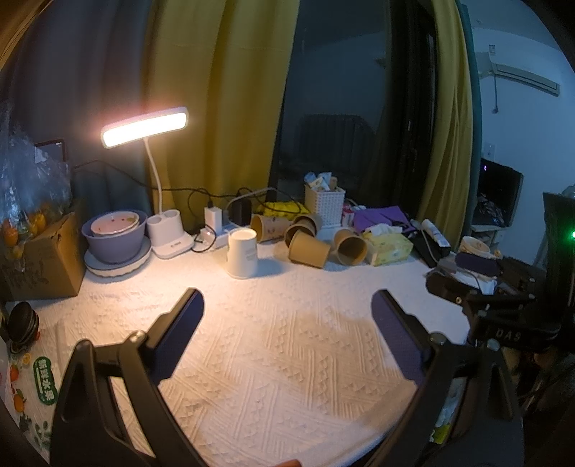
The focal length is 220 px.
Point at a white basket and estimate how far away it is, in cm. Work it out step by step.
Pixel: (324, 203)
Edges: (305, 205), (342, 207)
Span in pixels = √((342 - 305)² + (207 - 205)²) = 37 px
Real span ≈ 11.2 cm
Distance = focal length · real span / span in pixels = 220 · 11.2 / 37 = 66.6 cm
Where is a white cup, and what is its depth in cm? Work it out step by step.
Pixel: (242, 245)
Edges: (242, 228), (242, 278)
Span in pixels = 278 - 228 = 50 px
Real span ≈ 9.8 cm
Distance = focal length · real span / span in pixels = 220 · 9.8 / 50 = 43.1 cm
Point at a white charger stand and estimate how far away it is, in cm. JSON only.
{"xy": [168, 239], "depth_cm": 47.3}
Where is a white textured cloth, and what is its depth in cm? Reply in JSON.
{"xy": [286, 368], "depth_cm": 24.8}
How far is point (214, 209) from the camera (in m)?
0.512
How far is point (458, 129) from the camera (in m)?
0.801
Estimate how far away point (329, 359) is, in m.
0.263
